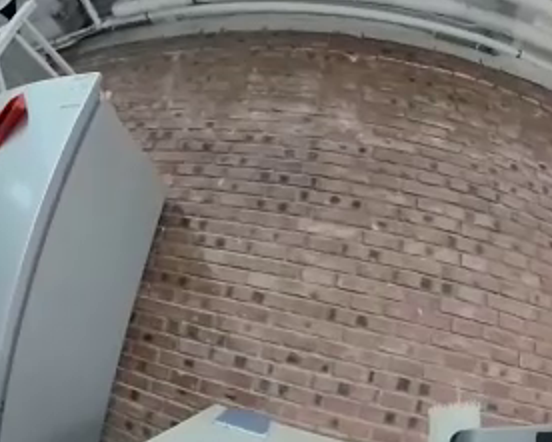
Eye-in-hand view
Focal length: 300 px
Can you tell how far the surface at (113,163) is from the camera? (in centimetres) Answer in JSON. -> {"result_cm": 80.2}
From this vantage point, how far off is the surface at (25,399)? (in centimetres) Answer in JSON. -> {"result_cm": 46.8}
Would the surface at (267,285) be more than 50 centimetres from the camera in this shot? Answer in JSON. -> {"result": true}
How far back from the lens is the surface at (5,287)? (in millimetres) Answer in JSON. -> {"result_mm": 467}
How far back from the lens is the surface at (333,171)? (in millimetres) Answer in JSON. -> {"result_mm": 1216}
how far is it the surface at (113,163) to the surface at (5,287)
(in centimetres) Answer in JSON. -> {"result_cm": 45.4}
